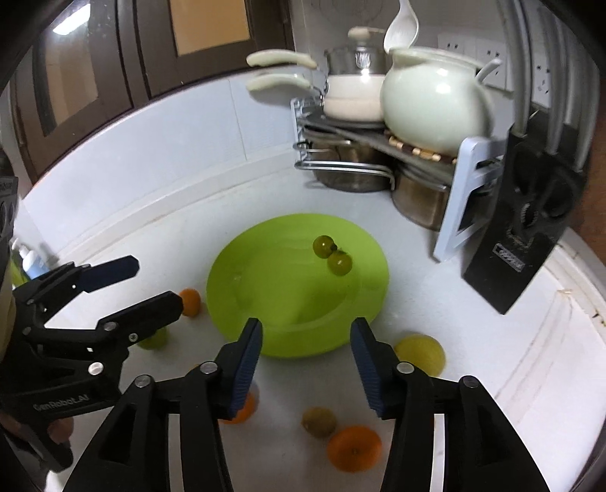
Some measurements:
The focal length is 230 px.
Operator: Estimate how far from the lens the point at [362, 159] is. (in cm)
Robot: 36.6cm or so.
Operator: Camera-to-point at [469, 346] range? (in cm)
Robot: Around 19.5cm.
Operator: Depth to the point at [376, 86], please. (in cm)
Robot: Somewhere near 28.2cm.
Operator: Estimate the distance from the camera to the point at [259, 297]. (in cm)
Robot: It's roughly 27.1cm from the lens.
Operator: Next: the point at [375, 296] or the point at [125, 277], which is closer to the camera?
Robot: Going with the point at [125, 277].
